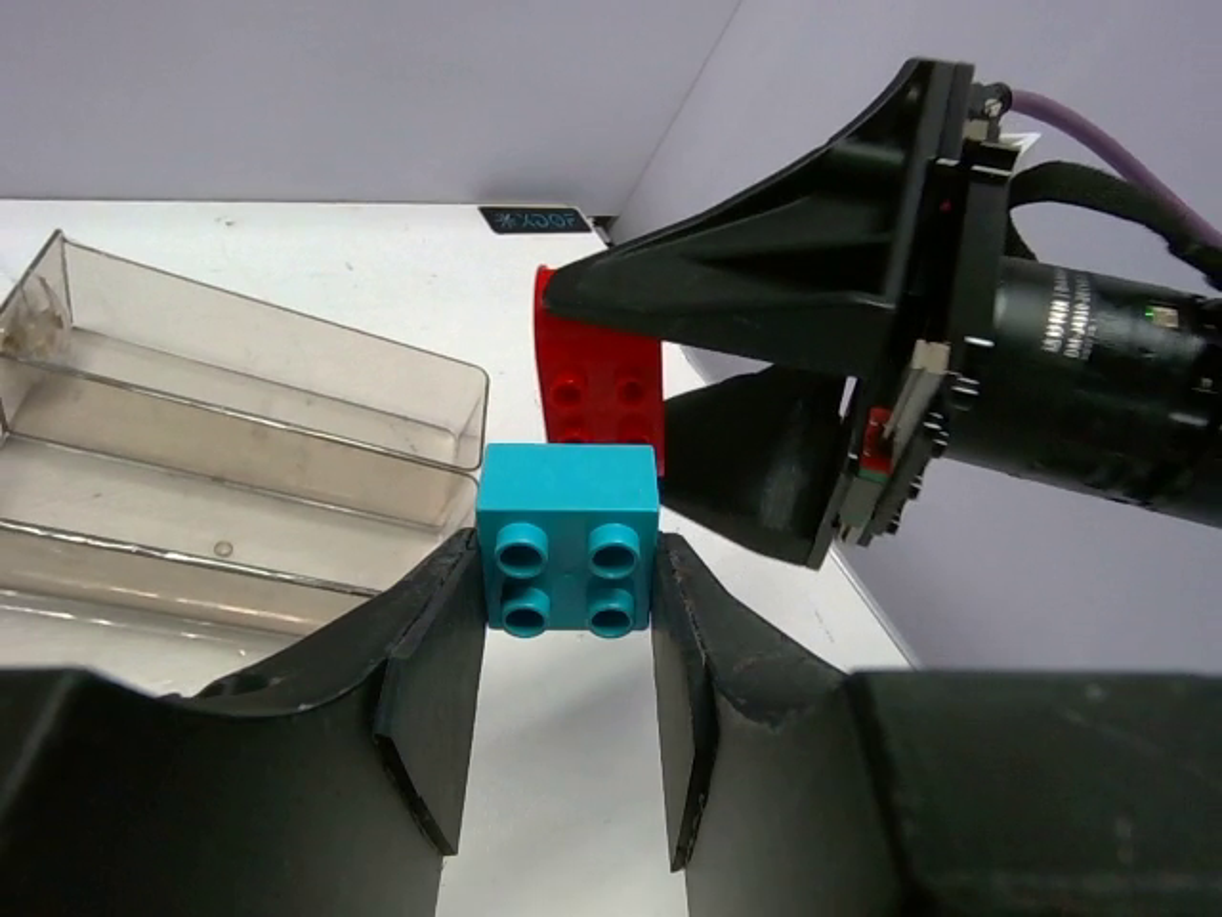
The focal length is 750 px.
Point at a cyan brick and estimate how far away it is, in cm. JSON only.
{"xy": [566, 514], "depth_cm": 12.8}
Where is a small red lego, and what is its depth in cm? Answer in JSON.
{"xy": [600, 377], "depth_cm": 19.0}
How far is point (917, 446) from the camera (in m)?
0.18
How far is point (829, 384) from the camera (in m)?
0.25
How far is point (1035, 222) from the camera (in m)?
0.48
